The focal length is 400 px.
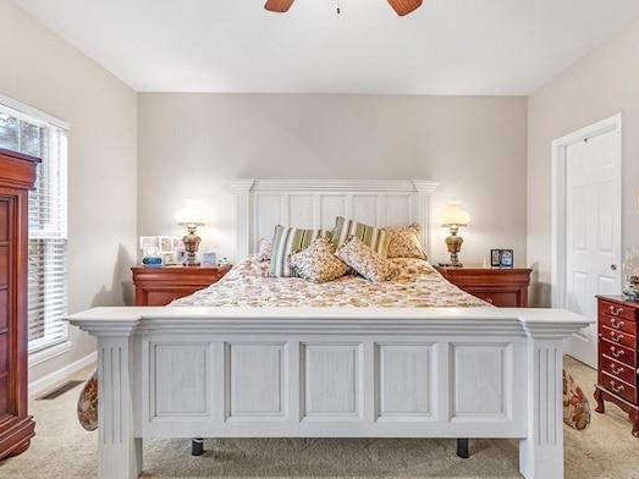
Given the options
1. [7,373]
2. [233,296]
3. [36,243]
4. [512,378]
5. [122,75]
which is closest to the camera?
[512,378]

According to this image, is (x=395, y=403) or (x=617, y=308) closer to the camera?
(x=395, y=403)

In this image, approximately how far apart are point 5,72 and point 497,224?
436 cm

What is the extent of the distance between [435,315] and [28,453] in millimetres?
2144

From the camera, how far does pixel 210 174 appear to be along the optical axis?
4.30 m

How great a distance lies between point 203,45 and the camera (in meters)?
3.21

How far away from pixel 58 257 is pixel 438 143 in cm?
367

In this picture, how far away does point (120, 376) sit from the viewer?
1654 mm

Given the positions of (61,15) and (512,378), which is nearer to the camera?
(512,378)

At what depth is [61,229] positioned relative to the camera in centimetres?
325

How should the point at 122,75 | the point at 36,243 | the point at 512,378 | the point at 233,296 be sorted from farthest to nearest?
the point at 122,75 > the point at 36,243 > the point at 233,296 > the point at 512,378

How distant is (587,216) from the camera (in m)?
3.36

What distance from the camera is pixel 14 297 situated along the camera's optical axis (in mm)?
2069

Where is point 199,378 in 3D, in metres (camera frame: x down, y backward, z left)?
(0.58, -1.69, 0.50)

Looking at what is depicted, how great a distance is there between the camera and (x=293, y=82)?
3.94m

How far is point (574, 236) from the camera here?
355 centimetres

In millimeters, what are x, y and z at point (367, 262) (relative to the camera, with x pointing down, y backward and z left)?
(187, -3263, -398)

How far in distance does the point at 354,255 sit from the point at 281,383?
1774 mm

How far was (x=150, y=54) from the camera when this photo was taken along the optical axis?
3.39 m

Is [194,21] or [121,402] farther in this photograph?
[194,21]

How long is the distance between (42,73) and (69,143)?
53cm

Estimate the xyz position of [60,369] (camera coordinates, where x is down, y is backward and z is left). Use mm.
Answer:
(1012, -3182, 2007)

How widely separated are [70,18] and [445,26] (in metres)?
2.66
